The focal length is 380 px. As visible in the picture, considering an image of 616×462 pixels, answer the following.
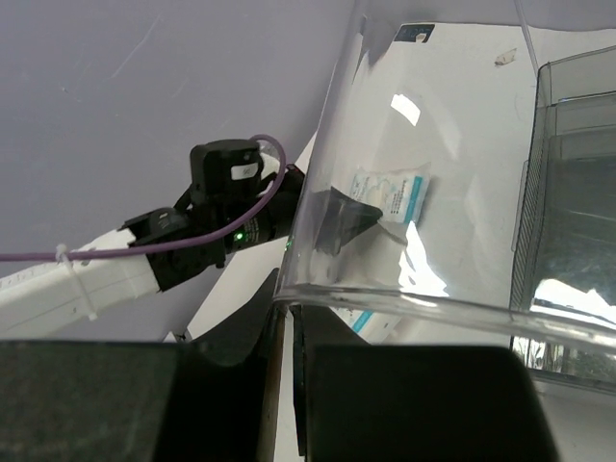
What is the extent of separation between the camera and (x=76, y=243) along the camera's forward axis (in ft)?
1.963

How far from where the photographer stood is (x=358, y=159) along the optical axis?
607 mm

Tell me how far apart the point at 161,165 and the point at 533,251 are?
54.9 cm

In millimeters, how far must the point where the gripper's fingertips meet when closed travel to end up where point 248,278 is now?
547

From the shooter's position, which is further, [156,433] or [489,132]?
[489,132]

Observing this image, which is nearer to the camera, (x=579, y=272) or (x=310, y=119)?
(x=579, y=272)

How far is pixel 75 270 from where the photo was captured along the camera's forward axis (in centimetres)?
32.1

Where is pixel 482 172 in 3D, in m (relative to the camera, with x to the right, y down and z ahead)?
(0.216, -0.079, 0.465)

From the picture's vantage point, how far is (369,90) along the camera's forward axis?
0.665 metres

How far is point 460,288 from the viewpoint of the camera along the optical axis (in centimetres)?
42.6

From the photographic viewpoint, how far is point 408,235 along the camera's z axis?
1.624 feet

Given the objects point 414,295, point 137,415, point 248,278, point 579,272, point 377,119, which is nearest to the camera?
point 137,415

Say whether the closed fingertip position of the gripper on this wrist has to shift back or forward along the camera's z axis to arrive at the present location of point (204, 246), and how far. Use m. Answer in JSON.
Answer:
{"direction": "forward", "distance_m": 0.222}

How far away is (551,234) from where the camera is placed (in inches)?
14.89

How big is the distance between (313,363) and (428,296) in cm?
43.8

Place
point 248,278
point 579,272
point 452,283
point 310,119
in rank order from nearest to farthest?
point 579,272 < point 452,283 < point 248,278 < point 310,119

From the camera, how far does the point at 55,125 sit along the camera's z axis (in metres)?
0.518

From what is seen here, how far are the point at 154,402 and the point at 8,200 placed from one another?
0.642 meters

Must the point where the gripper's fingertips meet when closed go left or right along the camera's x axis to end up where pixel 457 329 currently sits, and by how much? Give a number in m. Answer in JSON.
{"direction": "right", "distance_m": 0.171}

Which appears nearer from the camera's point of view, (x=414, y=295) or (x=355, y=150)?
(x=414, y=295)

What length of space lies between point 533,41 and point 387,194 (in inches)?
10.78

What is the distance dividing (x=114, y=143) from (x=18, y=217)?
170mm

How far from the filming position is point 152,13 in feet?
1.727

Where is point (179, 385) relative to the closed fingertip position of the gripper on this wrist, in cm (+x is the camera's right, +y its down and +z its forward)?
(-0.7, -0.1, -11.0)

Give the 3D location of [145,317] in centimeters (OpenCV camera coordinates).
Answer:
(-31.7, 15.7, 73.3)

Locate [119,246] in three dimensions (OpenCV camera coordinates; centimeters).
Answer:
(-17.4, 0.9, 34.6)

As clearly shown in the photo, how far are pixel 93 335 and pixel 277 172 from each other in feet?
1.666
